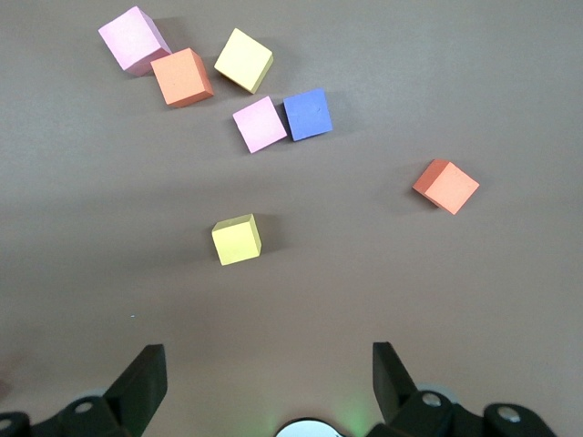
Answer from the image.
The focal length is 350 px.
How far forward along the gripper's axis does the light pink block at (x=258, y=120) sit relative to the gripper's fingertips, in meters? I'd say 0.363 m.
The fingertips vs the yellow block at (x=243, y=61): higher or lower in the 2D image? The fingertips are lower in the 2D image.
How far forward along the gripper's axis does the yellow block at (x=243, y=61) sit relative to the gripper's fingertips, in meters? I'd say 0.351 m.
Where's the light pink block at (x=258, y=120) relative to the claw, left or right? Left!
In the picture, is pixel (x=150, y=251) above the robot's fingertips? Yes.
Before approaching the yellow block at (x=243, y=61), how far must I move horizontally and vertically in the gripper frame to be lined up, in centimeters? Go 5.5 cm left and 24.0 cm up.
